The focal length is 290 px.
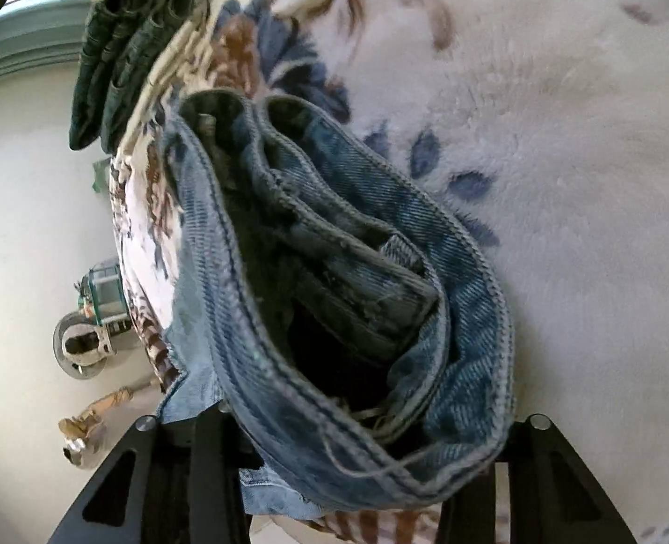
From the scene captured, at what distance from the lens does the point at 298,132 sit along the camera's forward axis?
0.383 ft

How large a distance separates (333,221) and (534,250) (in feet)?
0.23

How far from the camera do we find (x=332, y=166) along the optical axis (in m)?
0.11

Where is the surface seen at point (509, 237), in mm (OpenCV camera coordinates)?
(59, -12, 84)

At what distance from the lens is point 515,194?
7.9cm

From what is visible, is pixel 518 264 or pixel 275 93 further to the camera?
pixel 275 93

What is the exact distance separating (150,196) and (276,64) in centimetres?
29.5

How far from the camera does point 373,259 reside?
0.295 feet

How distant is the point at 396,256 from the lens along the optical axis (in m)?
0.09

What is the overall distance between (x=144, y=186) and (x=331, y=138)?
37.4cm

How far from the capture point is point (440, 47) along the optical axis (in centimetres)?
7.9

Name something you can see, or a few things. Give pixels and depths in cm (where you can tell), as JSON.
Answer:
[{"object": "fan", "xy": [82, 341]}, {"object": "white flowered blanket", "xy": [554, 145], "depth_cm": 6.5}]

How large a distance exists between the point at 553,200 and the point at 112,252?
7.853ft

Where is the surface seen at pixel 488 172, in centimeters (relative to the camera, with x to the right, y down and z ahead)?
(5.2, -3.4, 8.3)

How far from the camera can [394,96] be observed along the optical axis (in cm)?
9.8

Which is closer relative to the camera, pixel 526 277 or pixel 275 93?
pixel 526 277

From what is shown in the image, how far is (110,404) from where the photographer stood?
4.275 ft
